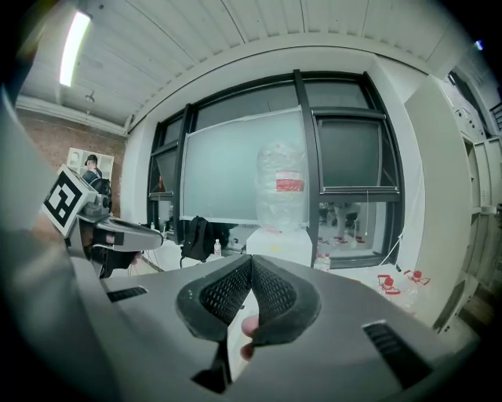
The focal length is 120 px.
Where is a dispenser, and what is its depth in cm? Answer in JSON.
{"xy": [278, 246], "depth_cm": 49.8}
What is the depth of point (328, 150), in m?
0.983
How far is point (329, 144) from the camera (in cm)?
98.1
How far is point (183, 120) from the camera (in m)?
1.567
